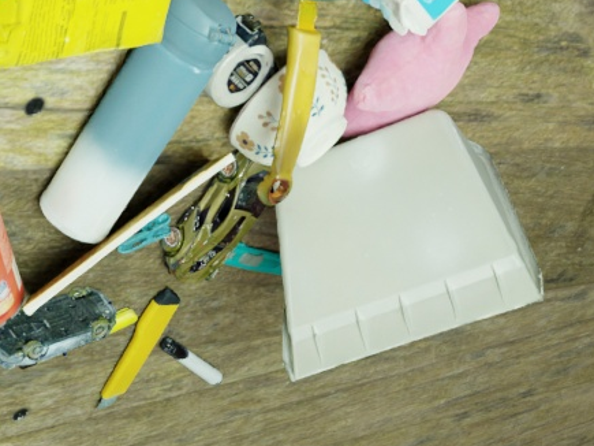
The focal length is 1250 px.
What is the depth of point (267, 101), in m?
1.051
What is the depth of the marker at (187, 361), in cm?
133.8
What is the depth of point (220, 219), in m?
1.147
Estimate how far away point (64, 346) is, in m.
1.194
